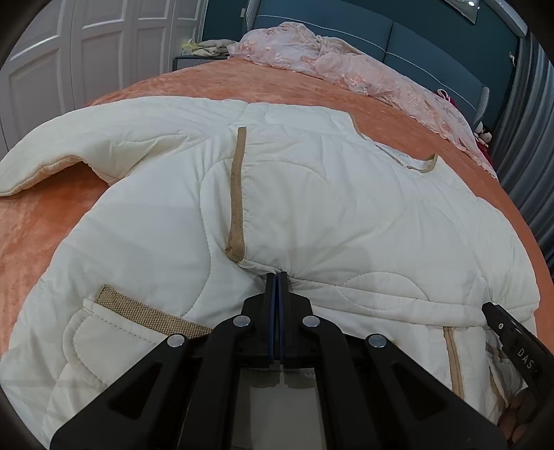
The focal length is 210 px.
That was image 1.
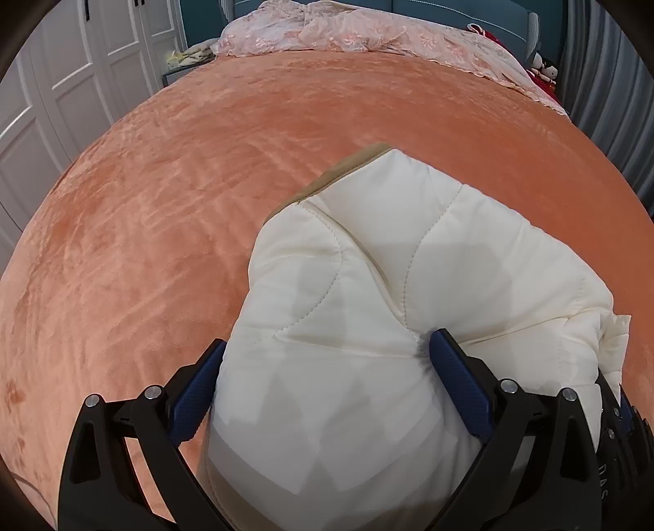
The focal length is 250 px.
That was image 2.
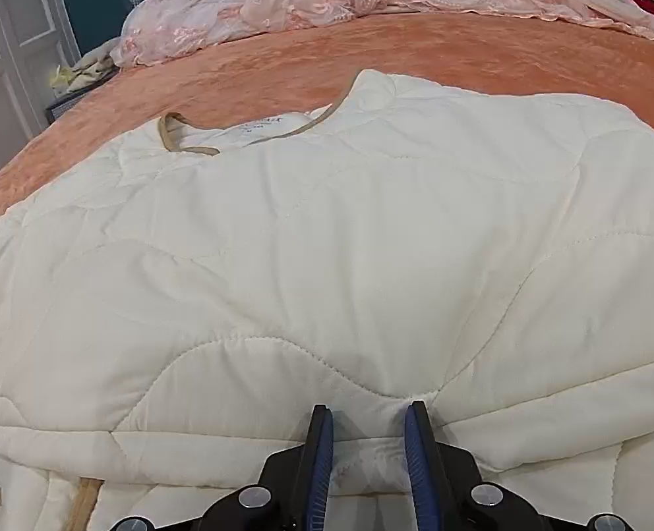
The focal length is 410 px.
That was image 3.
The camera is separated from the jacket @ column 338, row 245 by 149 millimeters.
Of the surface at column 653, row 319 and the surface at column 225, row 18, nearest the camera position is the surface at column 653, row 319.
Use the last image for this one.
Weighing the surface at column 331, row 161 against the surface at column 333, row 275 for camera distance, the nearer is the surface at column 333, row 275.
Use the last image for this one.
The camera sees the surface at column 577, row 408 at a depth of 99 millimeters.
